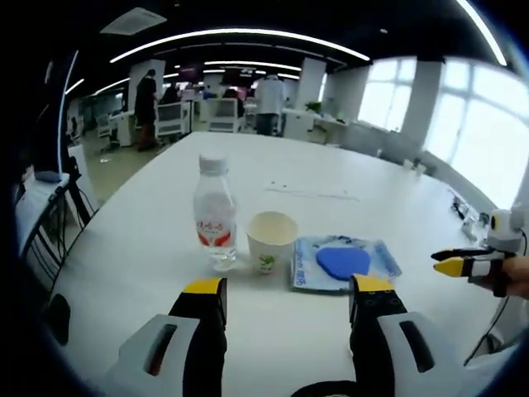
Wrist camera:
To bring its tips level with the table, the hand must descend 13 cm.
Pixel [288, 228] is 8 cm above the table.
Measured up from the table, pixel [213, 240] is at 8 cm.
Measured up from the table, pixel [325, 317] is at 0 cm.
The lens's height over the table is 24 cm.
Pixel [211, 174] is 16 cm above the table.
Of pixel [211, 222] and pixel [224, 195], pixel [224, 195] is higher.
